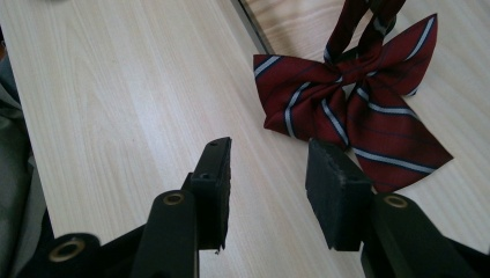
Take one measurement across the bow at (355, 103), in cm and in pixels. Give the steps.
Real size ~ 12.1 cm
Edge pixels: (265, 122), (414, 92)
Apparent size = sqrt((414 - 265)**2 + (122 - 92)**2) = 152 px
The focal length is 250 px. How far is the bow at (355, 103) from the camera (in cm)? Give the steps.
Depth = focal length * real size / apparent size = 250 * 12.1 / 152 = 19.9 cm
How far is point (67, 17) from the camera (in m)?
0.256
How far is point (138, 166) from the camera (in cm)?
21.9
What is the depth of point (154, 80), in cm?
23.2
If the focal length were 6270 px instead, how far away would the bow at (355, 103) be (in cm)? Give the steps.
Depth = focal length * real size / apparent size = 6270 * 12.1 / 152 = 499.1 cm
